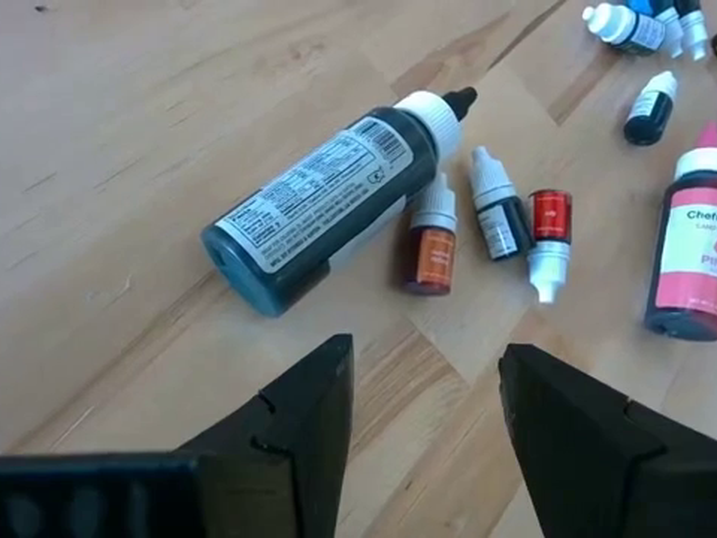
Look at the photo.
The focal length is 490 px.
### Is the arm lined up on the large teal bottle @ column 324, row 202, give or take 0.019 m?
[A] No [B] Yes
A

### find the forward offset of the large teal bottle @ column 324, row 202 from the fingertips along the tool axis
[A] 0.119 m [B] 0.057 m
B

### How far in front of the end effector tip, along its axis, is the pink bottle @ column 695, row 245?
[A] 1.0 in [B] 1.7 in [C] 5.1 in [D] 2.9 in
C

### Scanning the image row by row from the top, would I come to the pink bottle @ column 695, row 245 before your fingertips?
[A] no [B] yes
B

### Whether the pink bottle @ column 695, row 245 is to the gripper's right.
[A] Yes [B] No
A

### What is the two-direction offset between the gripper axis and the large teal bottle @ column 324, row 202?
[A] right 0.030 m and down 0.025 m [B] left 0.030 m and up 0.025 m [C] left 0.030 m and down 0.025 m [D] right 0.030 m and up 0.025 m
B

